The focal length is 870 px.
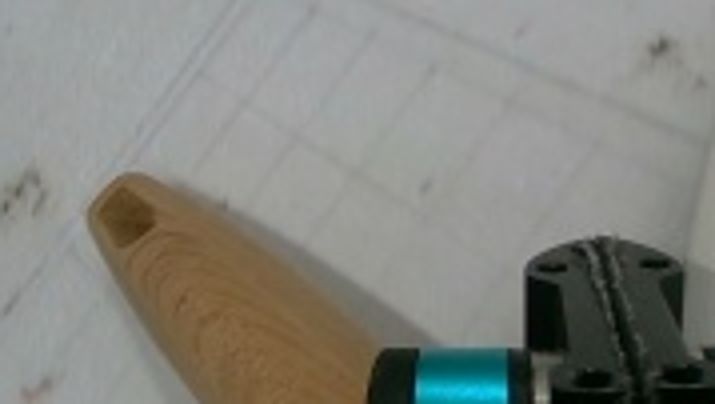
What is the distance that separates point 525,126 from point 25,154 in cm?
14.0

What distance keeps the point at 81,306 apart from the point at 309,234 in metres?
0.06

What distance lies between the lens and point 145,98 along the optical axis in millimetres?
210

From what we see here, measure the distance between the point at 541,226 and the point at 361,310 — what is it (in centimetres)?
3.3

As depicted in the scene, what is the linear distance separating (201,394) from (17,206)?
0.11 m

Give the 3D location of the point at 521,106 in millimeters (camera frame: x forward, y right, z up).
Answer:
(142, 27, 16)

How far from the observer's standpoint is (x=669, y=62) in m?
0.13

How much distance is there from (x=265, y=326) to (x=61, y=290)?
86mm

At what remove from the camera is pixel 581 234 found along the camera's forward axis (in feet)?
0.41

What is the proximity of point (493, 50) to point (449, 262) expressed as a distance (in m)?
0.04

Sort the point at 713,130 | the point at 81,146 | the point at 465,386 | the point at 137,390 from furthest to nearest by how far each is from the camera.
the point at 81,146, the point at 137,390, the point at 713,130, the point at 465,386

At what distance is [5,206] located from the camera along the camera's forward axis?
0.23 m

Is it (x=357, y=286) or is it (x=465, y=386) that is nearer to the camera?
(x=465, y=386)

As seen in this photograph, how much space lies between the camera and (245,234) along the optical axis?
0.17 metres

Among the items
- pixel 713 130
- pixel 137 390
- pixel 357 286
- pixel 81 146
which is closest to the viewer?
pixel 713 130

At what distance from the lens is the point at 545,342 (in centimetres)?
9.2

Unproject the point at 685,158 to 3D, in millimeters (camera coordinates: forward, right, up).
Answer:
(119, 46, 6)

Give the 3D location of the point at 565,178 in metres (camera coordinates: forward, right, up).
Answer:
(0.130, 0.032, 0.004)

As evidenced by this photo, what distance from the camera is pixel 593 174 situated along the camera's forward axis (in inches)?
5.00

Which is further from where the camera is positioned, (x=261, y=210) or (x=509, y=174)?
(x=261, y=210)

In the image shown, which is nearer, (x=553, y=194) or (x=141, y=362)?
(x=553, y=194)

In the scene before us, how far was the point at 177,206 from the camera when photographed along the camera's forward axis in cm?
17.1

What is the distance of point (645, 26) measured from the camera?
0.13 meters
